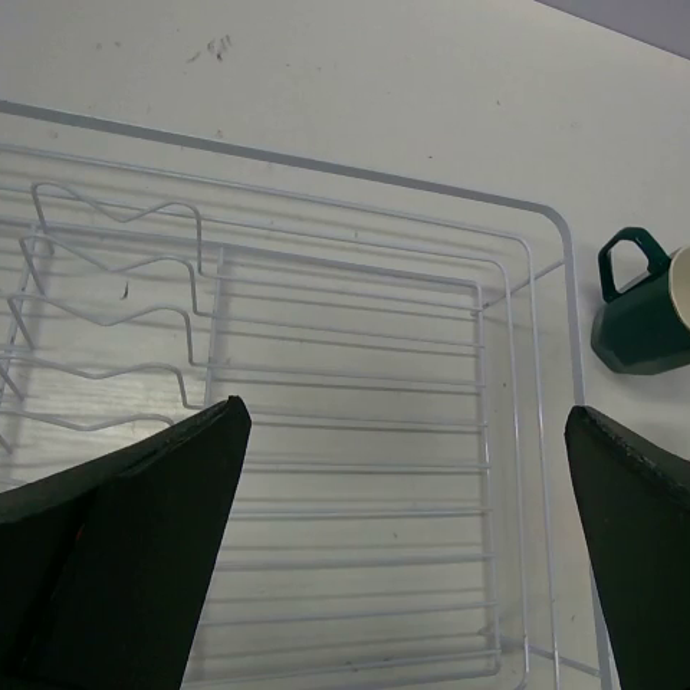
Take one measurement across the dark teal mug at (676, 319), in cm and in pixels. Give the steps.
Real span ≈ 9.1 cm
Opposite edges: (672, 368), (683, 247)
Apparent span = √((683 − 672)² + (368 − 247)²) = 121 px
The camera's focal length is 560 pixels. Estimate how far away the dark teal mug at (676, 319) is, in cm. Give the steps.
Distance from the camera = focal length × real span ÷ apparent span = 560 × 9.1 ÷ 121 = 42.1 cm
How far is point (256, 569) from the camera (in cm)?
35.0
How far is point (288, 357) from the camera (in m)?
0.393
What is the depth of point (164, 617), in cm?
10.5
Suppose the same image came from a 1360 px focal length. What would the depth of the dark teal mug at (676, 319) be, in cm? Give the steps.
Distance from the camera = focal length × real span ÷ apparent span = 1360 × 9.1 ÷ 121 = 102.3 cm
